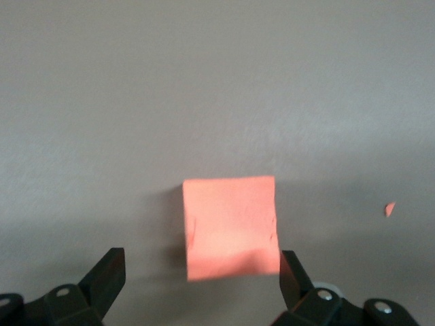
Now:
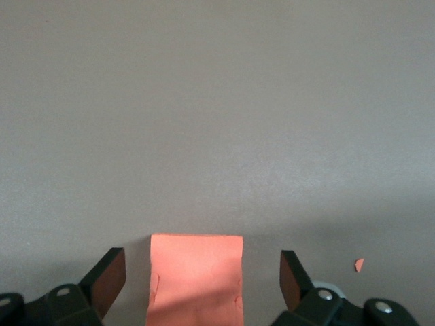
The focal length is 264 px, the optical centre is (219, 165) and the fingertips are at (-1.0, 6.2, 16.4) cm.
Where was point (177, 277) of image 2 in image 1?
[213, 219]
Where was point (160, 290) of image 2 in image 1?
[198, 231]
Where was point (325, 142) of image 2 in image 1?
[359, 83]
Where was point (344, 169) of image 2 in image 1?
[379, 112]
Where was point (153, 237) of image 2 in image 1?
[185, 182]
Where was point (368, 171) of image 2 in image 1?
[405, 114]
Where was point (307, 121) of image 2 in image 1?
[339, 61]
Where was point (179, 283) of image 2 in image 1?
[215, 224]
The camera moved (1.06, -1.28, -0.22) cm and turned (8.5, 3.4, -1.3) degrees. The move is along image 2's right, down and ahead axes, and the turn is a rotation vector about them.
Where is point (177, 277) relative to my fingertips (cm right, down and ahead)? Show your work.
Match in image 1: (213, 219)
Lens distortion: small
With the camera's turn undone = (213, 219) rotated by (-8.5, -3.4, 1.3) degrees = (195, 261)
Parallax in x = 195 − 177 = 18 px
Pixels from centre = 195 − 219 = -24 px
Depth = (focal length × move right − pixels from centre × move ahead) / parallax = (264 × 1.06 − (-24) × (-0.22)) / 18 = (279.84 − 5.28) / 18 = 274.56 / 18 = 15.3 cm
Right of the camera = (x − centre x) × depth / focal length = (177 − 219) × 15.3 / 264 = -2.4 cm
Down from the camera = (y − centre y) × depth / focal length = (277 − 165) × 15.3 / 264 = 6.5 cm
From the fingertips = (right, down, depth) − fingertips = (-2.4, 6.5, 15.3) − (-1.0, 6.2, 16.4) = (-1.4, 0.3, -1.1) cm
Is that point where the fingertips would close? yes
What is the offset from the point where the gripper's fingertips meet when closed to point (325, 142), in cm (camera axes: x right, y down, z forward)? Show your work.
Match in image 1: (359, 83)
Lens distortion: small
With the camera's turn undone = (359, 83) rotated by (-8.5, -3.4, 1.3) degrees = (337, 129)
Parallax in y = 129 − 142 = -13 px
Pixels from centre = 129 − 165 = -36 px
Depth = (focal length × move down − pixels from centre × move ahead) / parallax = (264 × (-1.28) − (-36) × (-0.22)) / (-13) = (-337.92 − 7.92) / (-13) = -345.84 / (-13) = 26.6 cm
Right of the camera = (x − centre x) × depth / focal length = (325 − 219) × 26.6 / 264 = 10.7 cm
Down from the camera = (y − centre y) × depth / focal length = (142 − 165) × 26.6 / 264 = -2.3 cm
From the fingertips = (right, down, depth) − fingertips = (10.7, -2.3, 26.6) − (-1.0, 6.2, 16.4) = (11.7, -8.5, 10.2) cm
Is that point where the fingertips would close? no
